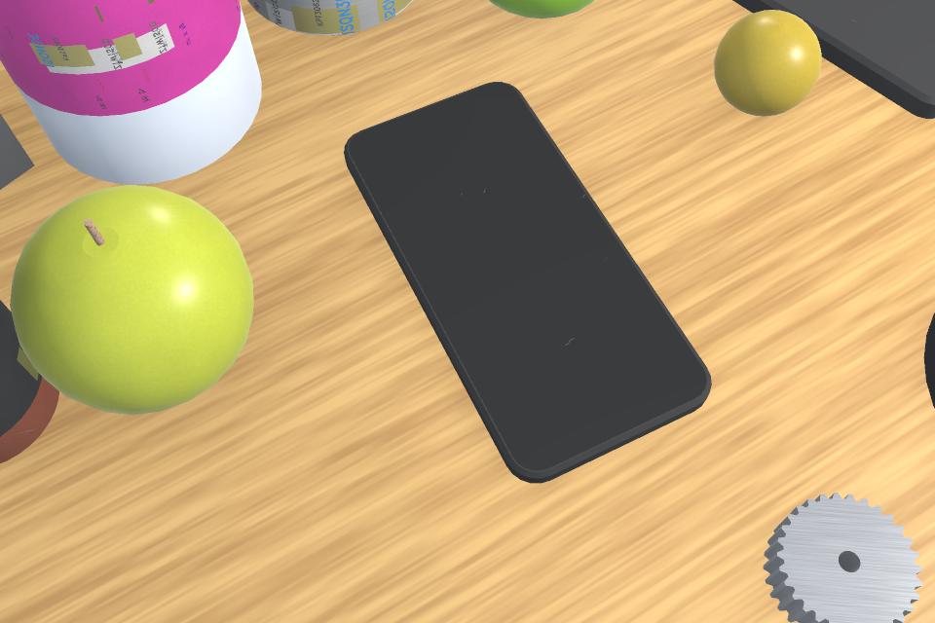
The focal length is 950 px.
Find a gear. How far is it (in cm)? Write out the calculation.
Position in the image: (847, 546)
Endpoints: (766, 557), (916, 557)
Size in pixels = 916 - 766 = 150 px
Actual size: about 4.3 cm
Distance from the camera = focal length * actual size / size in pixels = 950 * 4.3 / 150 = 27.2 cm
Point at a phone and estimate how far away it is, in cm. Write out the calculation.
Position in the image: (524, 281)
Endpoints: (430, 322), (611, 226)
Size in pixels = sqrt((611 - 430)^2 + (322 - 226)^2) = 205 px
Actual size: about 7.6 cm
Distance from the camera = focal length * actual size / size in pixels = 950 * 7.6 / 205 = 35.2 cm
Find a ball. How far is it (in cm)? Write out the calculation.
Position in the image: (767, 62)
Endpoints: (714, 62), (820, 62)
Size in pixels = 820 - 714 = 106 px
Actual size: about 3.8 cm
Distance from the camera = focal length * actual size / size in pixels = 950 * 3.8 / 106 = 34.1 cm
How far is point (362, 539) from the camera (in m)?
0.300
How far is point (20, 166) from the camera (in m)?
0.367
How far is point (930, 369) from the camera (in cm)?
31.8
